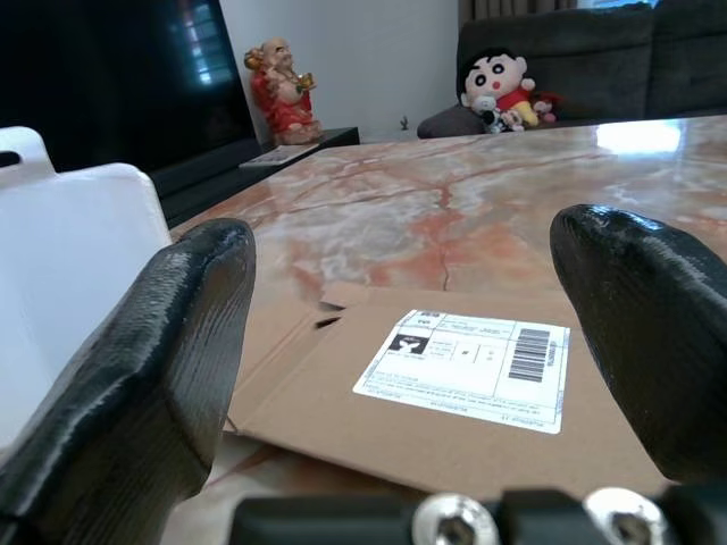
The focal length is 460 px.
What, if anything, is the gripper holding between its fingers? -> Nothing; the gripper is open.
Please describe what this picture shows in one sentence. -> Two dark gripper fingers are positioned above a marbled tabletop on which a piece of cardboard with a printed label lies, with a television, a laughing Buddha figurine, and a sofa bearing plush toys in the background.
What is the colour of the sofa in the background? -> The sofa is dark grey.
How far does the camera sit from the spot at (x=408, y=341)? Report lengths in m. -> 0.275 m.
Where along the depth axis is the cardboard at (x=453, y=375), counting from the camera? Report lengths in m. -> 0.240 m.
